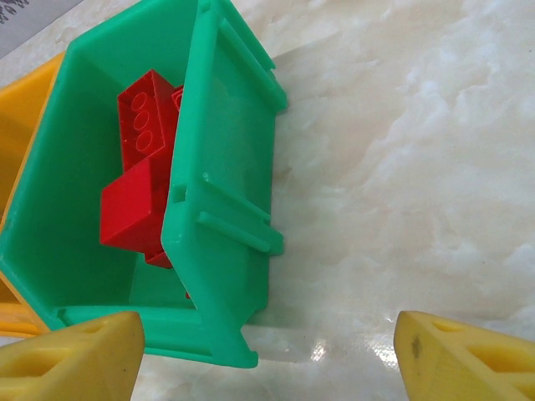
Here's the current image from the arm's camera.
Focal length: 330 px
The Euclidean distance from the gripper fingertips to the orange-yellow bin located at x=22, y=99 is 0.27 m.
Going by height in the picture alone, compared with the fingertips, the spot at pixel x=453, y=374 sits lower.
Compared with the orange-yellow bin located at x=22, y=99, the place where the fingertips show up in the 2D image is lower.
